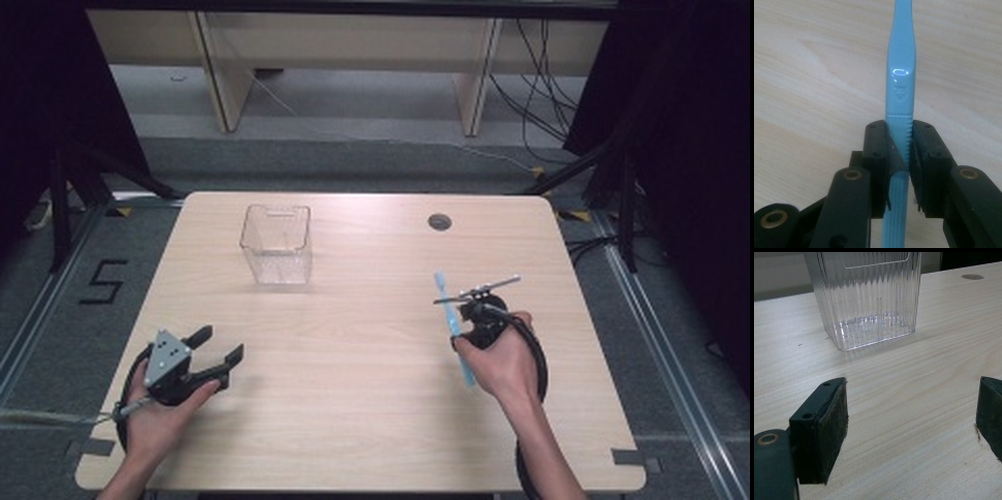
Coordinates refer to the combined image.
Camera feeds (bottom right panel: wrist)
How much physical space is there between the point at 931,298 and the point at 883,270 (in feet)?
0.609

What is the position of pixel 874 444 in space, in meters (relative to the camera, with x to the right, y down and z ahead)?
(-0.002, 0.046, 0.149)

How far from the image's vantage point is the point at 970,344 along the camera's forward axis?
9.69 inches

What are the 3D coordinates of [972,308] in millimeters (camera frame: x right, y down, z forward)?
(145, -104, 332)

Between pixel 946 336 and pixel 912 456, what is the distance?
169 millimetres

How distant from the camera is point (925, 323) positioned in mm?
295

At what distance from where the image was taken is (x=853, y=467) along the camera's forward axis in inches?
5.41

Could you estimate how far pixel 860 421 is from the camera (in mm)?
166

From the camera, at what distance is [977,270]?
1.733 ft

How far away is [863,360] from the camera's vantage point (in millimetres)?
233

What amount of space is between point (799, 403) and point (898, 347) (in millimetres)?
119

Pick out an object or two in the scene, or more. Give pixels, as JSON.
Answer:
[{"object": "clear container", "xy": [865, 299]}]

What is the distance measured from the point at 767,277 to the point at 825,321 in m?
1.340

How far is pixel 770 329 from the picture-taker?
0.309 m

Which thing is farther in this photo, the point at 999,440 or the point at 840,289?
the point at 840,289

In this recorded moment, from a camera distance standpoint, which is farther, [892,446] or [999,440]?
[892,446]

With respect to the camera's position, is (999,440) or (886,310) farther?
(886,310)

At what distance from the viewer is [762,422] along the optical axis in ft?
0.567
